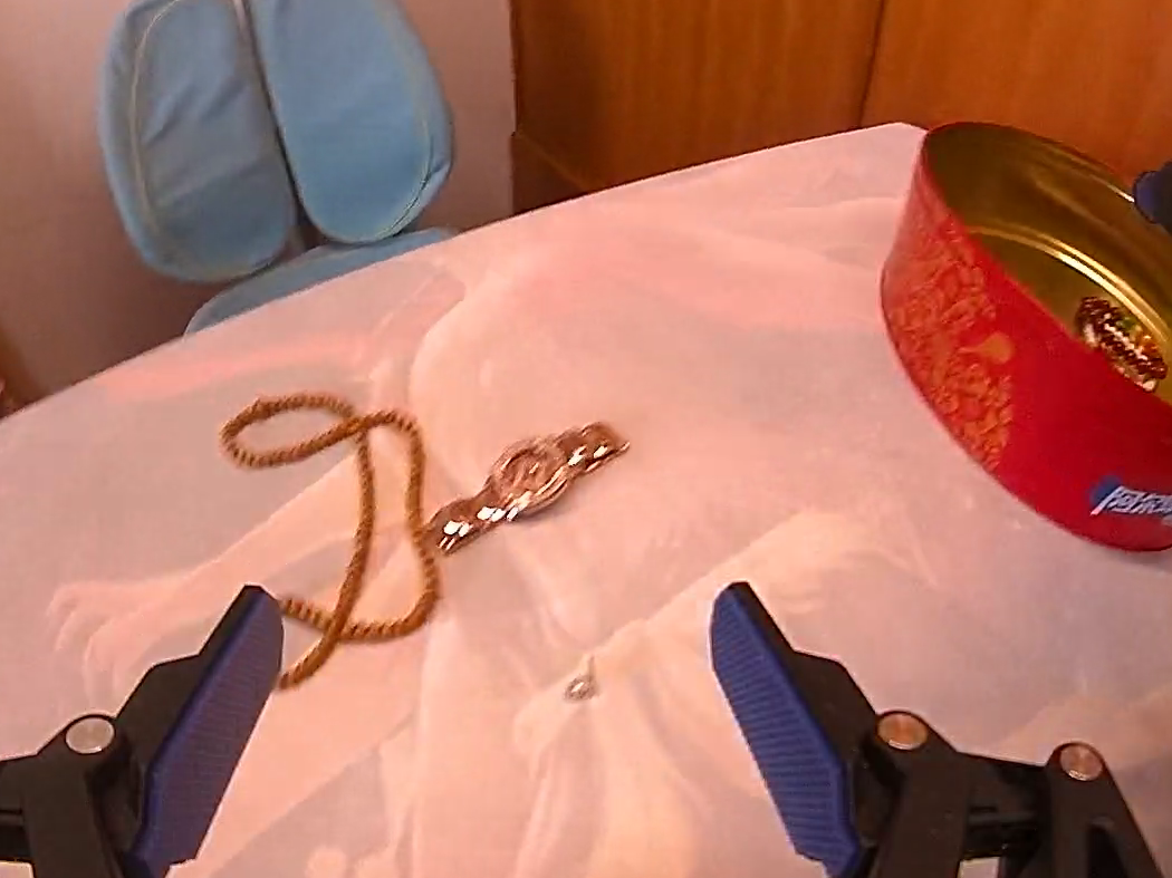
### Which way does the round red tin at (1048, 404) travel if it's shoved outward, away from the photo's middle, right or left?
right

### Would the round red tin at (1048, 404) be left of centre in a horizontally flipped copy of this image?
yes

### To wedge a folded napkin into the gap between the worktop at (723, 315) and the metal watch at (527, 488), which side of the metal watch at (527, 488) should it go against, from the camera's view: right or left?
right

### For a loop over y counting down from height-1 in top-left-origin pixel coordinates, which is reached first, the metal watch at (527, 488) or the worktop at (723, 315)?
the metal watch

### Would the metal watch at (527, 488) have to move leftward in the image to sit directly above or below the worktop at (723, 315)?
no

